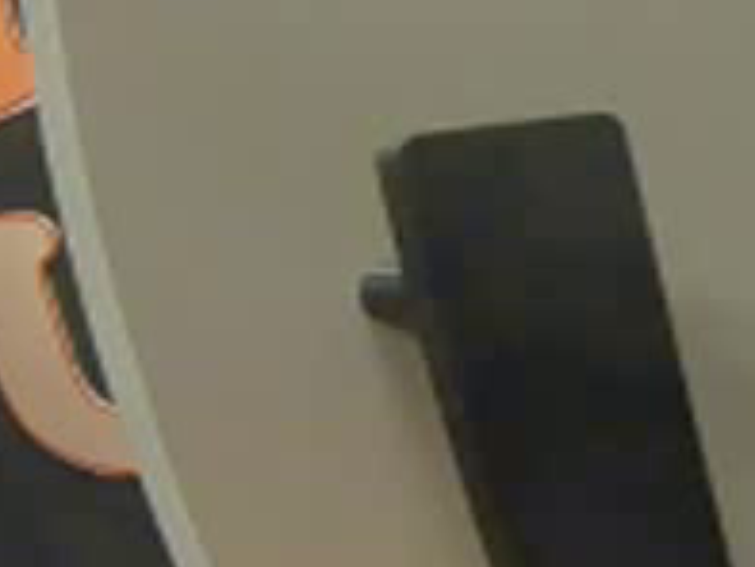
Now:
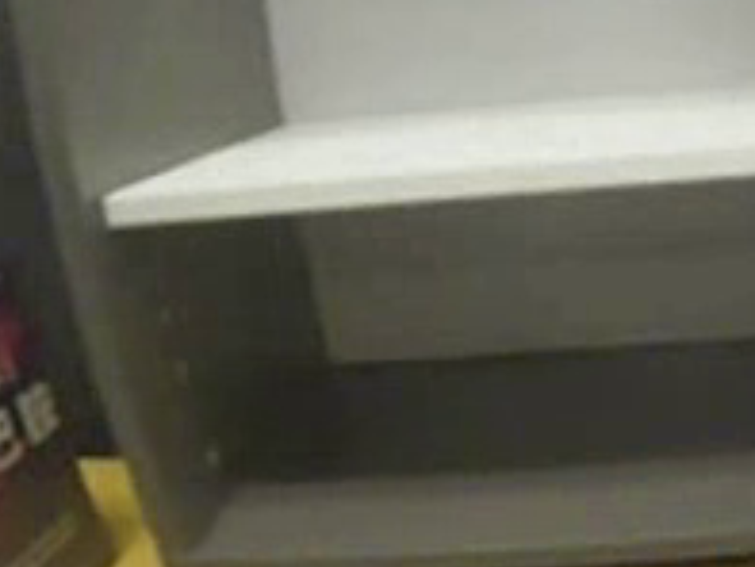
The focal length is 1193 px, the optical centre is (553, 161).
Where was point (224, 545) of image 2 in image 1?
out of view
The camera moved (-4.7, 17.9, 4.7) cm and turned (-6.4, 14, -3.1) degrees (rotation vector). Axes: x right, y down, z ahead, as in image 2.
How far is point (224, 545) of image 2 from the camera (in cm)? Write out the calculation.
Same point in image 1: out of view, so can't triangulate
Depth by eye ≈ 57.5 cm
